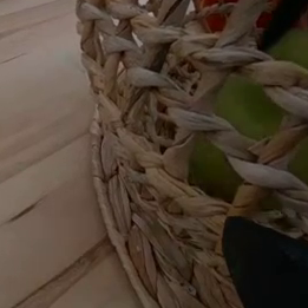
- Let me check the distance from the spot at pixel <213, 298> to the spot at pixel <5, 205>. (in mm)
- About 119 millimetres apart.
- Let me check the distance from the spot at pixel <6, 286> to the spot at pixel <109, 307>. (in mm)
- About 51 millimetres apart.
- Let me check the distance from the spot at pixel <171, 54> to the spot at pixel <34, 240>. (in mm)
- About 125 millimetres apart.
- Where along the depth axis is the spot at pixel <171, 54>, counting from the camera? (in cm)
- Roughly 12.0 centimetres.
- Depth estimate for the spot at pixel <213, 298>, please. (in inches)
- Depth: 7.8 inches.
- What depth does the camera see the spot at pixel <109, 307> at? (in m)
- Depth: 0.184 metres.
